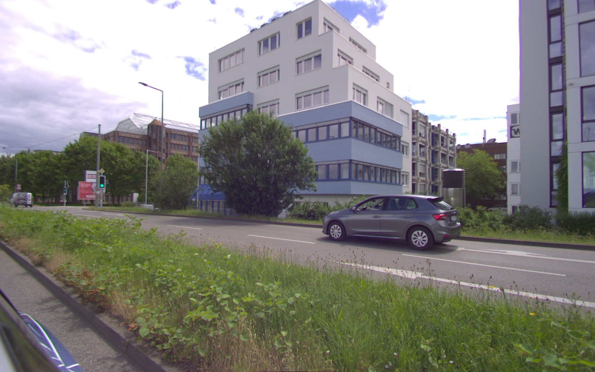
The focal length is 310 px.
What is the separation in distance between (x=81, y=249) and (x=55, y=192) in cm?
8194

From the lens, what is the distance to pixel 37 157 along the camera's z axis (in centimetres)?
7088

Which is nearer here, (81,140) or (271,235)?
(271,235)

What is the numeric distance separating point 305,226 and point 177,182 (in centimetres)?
1292

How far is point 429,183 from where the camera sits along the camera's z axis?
62.7 meters

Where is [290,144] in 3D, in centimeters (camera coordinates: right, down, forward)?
(-12, -224, 1772)

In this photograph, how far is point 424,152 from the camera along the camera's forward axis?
57.9 metres

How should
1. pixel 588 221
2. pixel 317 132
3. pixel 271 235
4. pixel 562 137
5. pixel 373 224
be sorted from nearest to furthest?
pixel 373 224
pixel 271 235
pixel 588 221
pixel 562 137
pixel 317 132

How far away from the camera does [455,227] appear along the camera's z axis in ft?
25.0

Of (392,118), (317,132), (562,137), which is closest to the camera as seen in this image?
(562,137)

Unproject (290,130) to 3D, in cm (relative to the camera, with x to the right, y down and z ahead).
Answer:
(-14, -293, 1709)

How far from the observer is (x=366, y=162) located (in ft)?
94.2

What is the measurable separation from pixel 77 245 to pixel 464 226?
8.60 meters

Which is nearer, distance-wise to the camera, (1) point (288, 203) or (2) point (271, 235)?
(2) point (271, 235)

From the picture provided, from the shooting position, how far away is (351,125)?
2708cm

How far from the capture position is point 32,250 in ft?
22.1

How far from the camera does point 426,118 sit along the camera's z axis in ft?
190

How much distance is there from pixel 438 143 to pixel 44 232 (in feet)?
222

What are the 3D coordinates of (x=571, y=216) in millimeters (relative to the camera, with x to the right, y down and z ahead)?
(14684, 1603, 16291)

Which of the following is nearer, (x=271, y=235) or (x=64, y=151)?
(x=271, y=235)

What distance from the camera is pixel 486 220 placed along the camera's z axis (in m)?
7.21

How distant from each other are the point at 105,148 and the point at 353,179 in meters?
56.0

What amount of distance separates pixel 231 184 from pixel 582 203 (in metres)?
19.1
